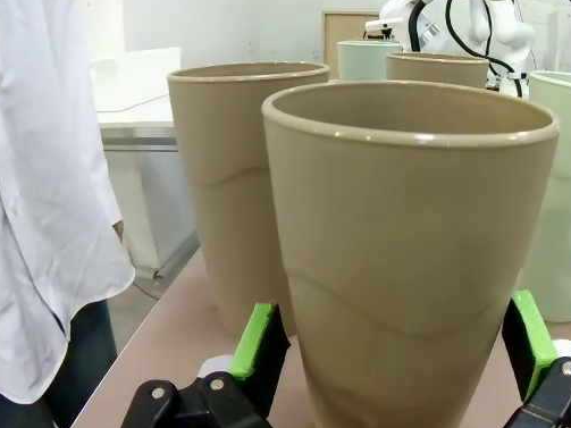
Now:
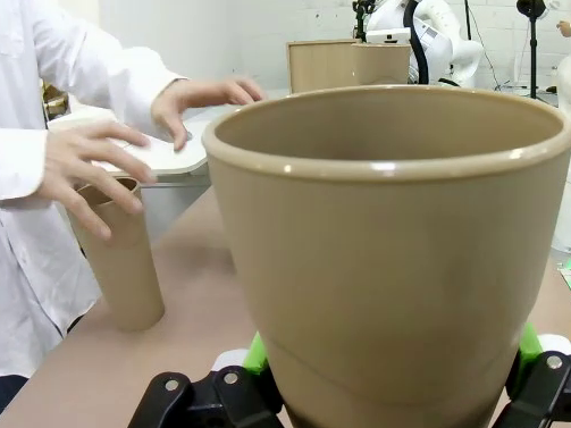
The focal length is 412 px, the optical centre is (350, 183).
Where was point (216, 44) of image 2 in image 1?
[236, 13]
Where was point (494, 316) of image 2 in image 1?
on the gripper
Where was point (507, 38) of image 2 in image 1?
[537, 31]
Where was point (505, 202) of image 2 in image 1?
on the gripper
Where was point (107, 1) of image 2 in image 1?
out of view
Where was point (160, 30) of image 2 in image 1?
out of view
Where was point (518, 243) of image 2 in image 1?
on the gripper
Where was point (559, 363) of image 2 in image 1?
on the gripper
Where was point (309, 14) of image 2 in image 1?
out of view
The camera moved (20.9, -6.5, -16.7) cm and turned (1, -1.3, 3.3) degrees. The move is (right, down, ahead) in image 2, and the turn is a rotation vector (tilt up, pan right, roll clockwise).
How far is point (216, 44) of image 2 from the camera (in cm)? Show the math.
In image 1: (236, 13)
Lens distortion: too large to triangulate
Estimated depth ≈ 294.8 cm
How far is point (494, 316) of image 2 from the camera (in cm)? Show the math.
In image 1: it moves with the camera, so can't triangulate
Estimated depth ≈ 7.2 cm
